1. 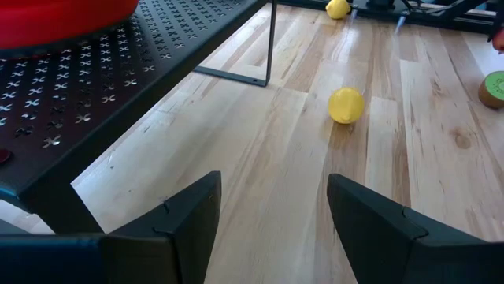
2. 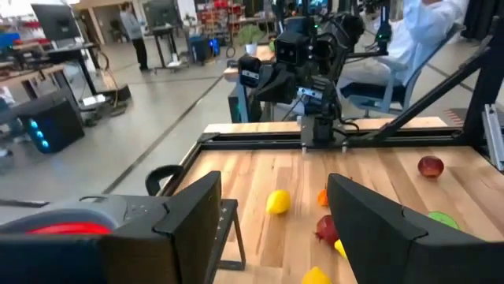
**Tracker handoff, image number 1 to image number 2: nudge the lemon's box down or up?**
down

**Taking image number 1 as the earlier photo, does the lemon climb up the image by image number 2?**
no

